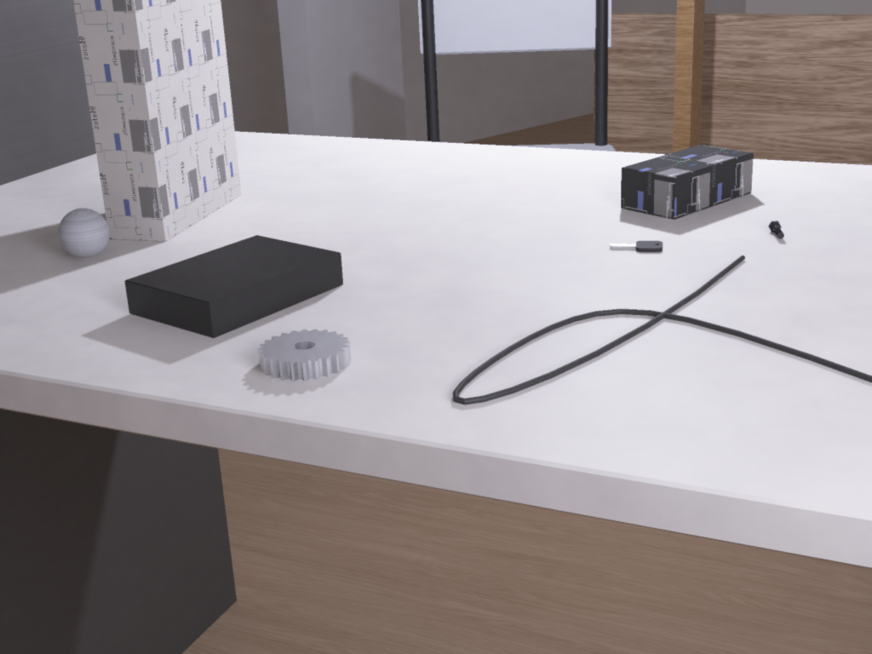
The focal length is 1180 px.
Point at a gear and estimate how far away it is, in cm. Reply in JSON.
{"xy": [304, 354], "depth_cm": 76.3}
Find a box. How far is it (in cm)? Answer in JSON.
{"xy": [686, 181], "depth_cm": 105.5}
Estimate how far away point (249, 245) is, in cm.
94.7
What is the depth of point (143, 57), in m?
1.009
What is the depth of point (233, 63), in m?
4.112
